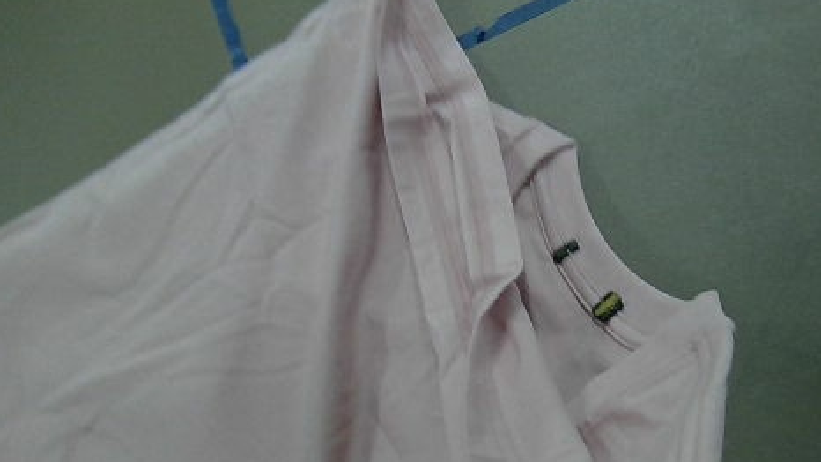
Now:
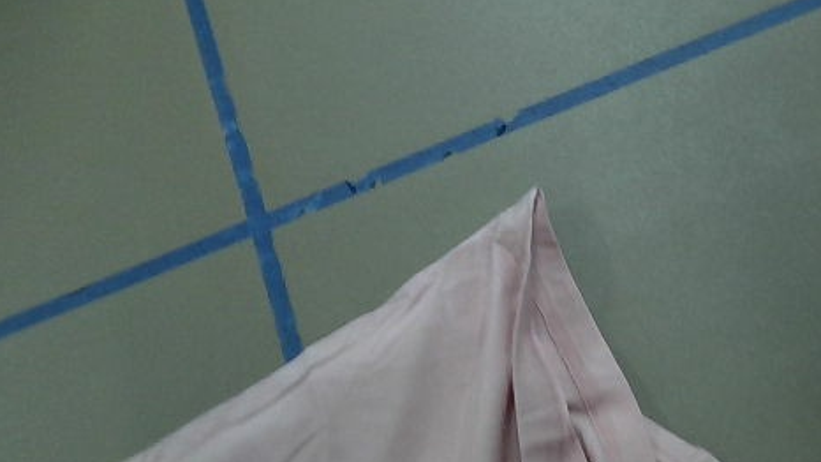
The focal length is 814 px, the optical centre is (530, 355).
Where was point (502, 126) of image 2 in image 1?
[481, 33]
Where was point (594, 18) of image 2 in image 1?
out of view
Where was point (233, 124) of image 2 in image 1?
[243, 46]
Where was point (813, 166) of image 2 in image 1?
[770, 53]
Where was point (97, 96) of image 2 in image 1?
[123, 28]
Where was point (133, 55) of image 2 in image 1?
out of view
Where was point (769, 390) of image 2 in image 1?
[723, 261]
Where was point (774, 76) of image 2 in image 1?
out of view
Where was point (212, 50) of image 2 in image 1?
out of view
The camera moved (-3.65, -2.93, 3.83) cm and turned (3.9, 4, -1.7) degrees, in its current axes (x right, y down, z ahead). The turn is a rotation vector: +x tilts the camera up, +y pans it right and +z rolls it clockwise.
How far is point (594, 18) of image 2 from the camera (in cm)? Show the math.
Same point in image 1: out of view, so can't triangulate
Estimated depth ≈ 40.6 cm
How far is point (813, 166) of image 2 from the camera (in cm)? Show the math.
Same point in image 1: (770, 53)
Lens distortion: small
With the camera's turn undone = (770, 53) rotated by (-3.9, -4, 1.7) degrees = (712, 125)
Disparity in x = 712 - 813 = -101 px
Pixels from centre = 712 - 530 = 182 px
Depth = (focal length * move right - pixels from centre * move ahead) / disparity = (814 * (-3.65) - 182 * 3.83) / (-101) = (-2971.1 - 697.06) / (-101) = -3668.16 / (-101) = 36.3 cm
